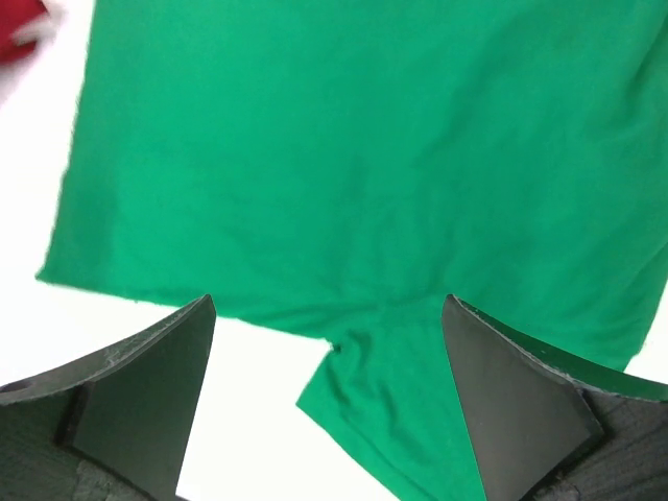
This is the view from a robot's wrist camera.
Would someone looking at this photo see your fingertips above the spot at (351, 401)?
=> Yes.
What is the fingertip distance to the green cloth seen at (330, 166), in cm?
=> I'd put it at 21.9 cm.
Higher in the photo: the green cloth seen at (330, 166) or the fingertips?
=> The green cloth seen at (330, 166) is higher in the photo.
